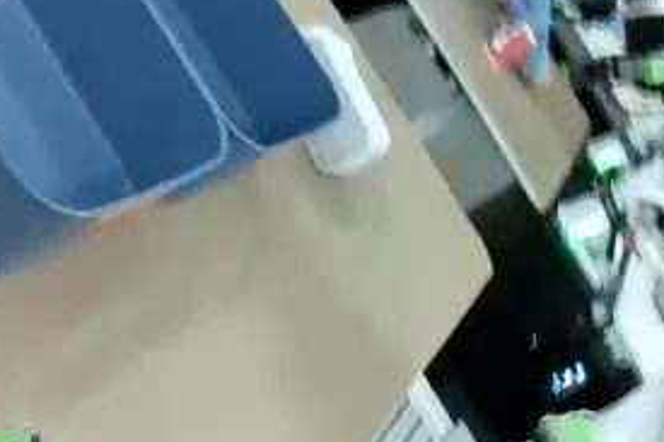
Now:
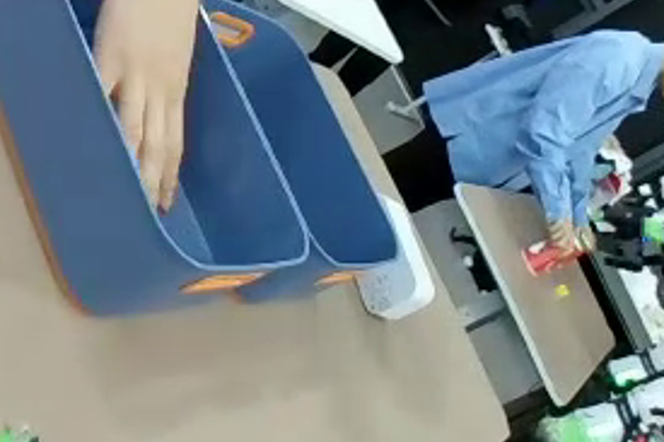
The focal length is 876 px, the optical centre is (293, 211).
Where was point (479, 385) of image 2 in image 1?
[453, 223]
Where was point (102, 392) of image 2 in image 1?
[4, 372]
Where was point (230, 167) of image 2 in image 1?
[124, 54]
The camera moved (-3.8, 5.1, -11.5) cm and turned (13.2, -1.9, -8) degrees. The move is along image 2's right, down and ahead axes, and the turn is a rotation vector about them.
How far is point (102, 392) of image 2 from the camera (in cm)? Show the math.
In image 1: (4, 372)
Lens distortion: too large to triangulate
Estimated depth ≈ 54.1 cm
